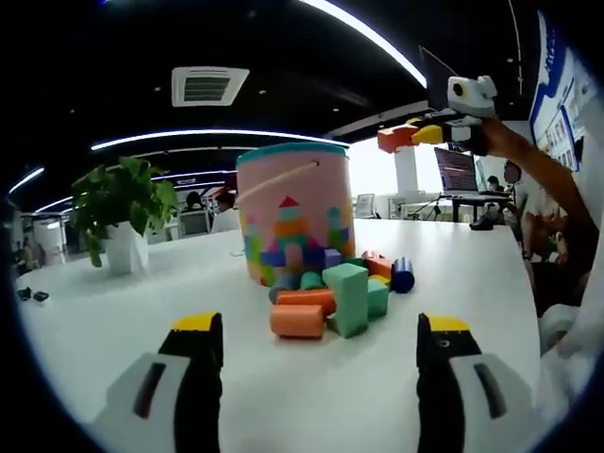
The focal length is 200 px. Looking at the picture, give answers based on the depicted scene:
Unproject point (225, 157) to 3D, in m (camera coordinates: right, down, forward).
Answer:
(-2.726, -2.157, 5.312)

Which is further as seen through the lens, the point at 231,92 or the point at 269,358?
the point at 231,92

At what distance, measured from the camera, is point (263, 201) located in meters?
0.263

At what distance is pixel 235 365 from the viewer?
125 mm

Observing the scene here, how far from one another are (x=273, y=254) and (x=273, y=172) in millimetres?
112

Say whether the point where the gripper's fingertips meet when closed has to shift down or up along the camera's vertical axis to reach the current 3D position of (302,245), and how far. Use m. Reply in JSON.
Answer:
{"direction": "up", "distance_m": 0.027}

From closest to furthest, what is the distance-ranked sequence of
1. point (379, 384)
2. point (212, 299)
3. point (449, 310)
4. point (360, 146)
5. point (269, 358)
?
point (379, 384) < point (269, 358) < point (449, 310) < point (212, 299) < point (360, 146)

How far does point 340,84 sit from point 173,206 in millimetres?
3403

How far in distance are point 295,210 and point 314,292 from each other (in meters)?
0.112

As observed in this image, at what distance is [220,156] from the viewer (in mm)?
5212

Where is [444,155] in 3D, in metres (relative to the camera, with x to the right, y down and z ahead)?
(0.641, -0.365, 0.794)

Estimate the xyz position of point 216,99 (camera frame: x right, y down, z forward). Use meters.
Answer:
(-1.422, -1.856, 2.166)

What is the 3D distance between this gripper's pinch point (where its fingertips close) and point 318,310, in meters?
0.047

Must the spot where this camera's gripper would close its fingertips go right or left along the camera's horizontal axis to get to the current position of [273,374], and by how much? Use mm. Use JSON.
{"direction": "left", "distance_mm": 29}

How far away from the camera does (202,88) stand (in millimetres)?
1777

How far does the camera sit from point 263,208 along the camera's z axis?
0.265 metres

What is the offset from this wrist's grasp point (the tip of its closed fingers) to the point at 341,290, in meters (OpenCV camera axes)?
(0.023, -0.001, 0.029)

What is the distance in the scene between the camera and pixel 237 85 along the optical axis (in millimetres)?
1959

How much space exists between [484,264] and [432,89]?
822 millimetres

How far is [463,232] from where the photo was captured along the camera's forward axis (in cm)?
50.4

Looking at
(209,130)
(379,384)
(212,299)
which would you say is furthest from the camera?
(209,130)

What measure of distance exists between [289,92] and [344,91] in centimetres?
100.3

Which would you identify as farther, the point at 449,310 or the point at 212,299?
the point at 212,299

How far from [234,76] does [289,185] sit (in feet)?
8.283

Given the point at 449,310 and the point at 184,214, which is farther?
the point at 184,214

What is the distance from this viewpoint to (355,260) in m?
0.274

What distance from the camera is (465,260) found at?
0.292 meters
